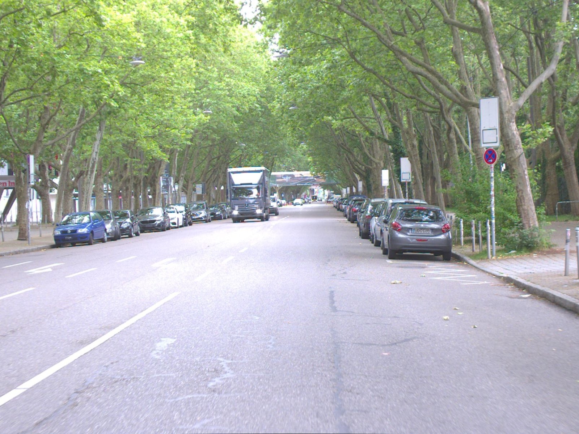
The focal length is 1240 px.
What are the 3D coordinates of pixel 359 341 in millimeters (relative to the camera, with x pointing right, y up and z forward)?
(769, -1367, 13640)

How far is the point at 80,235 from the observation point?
51373 millimetres

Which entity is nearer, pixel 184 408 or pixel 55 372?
pixel 184 408

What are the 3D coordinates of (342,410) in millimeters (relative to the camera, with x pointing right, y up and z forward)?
(395, -1423, 9169)

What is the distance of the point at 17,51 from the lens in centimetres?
5341

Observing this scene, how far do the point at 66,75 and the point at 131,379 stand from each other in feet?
121

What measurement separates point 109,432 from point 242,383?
2.30 metres

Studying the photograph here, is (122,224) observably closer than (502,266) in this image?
No

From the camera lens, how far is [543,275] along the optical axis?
24.2m

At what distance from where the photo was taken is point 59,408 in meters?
9.45

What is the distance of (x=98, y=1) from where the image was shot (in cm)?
4044

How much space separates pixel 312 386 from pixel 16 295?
1237 centimetres

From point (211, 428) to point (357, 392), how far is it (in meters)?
1.98

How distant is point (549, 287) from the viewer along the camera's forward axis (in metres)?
20.9

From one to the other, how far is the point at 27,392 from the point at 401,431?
3487 millimetres

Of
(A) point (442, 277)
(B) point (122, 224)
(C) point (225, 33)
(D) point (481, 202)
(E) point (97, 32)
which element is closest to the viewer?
(A) point (442, 277)

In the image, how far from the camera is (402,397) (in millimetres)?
9892

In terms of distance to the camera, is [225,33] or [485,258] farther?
[225,33]

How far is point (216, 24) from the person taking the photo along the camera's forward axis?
67.7 metres

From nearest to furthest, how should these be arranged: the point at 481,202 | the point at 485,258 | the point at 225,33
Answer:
the point at 485,258
the point at 481,202
the point at 225,33

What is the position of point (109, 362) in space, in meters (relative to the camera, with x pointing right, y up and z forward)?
(-1.76, -1.41, 12.11)

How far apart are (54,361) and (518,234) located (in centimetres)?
2136

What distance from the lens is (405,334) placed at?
14482mm
